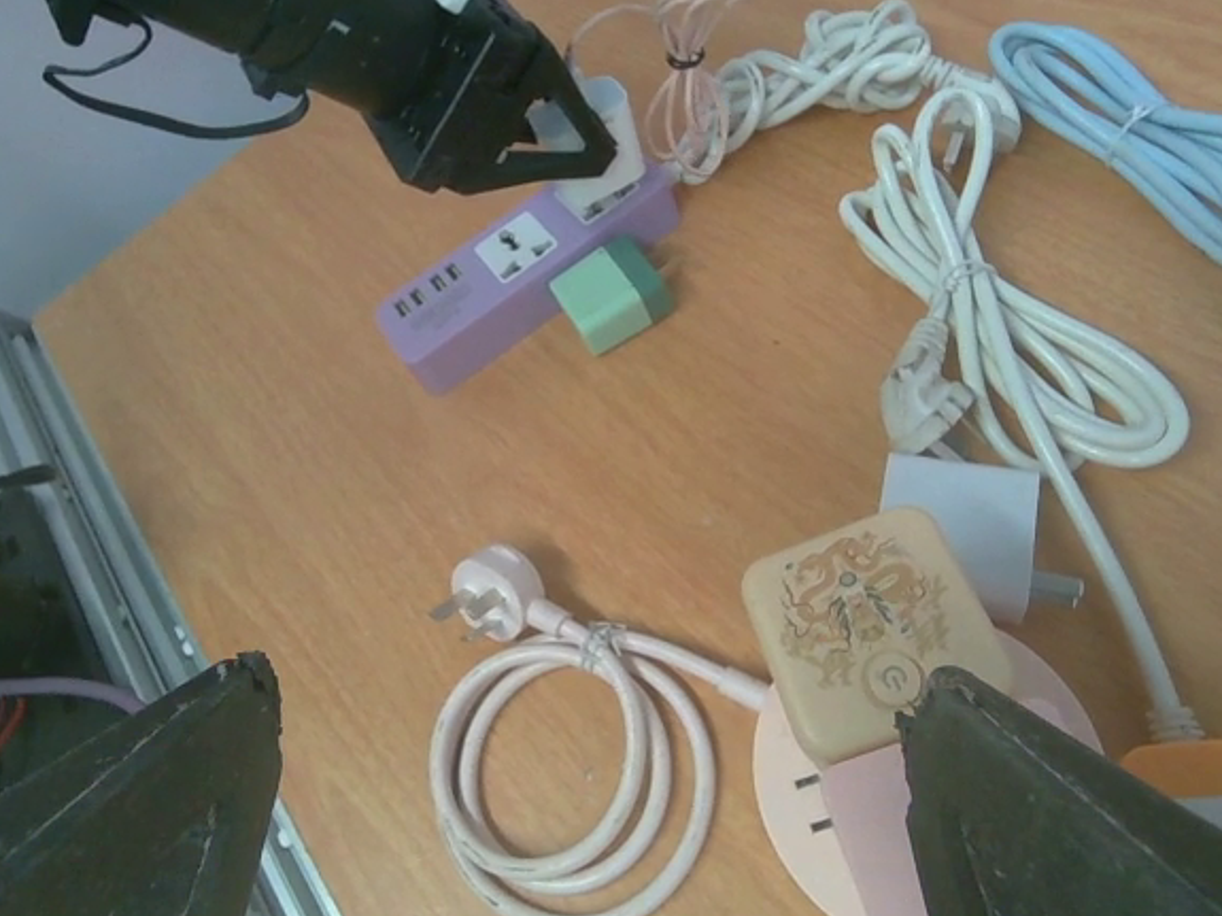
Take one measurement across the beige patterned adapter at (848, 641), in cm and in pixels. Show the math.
Real span ≈ 5.6 cm
Edges: (771, 673), (974, 591)
Apparent span = √((974 - 771)² + (673 - 591)²) = 219 px
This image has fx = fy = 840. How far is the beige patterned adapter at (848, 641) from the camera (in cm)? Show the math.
Distance = focal length × real span / apparent span = 840 × 5.6 / 219 = 21.5 cm
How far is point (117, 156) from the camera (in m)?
0.600
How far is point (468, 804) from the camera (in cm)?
30.5
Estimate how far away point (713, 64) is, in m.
0.486
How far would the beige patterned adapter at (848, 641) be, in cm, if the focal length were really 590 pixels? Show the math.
Distance = focal length × real span / apparent span = 590 × 5.6 / 219 = 15.1 cm
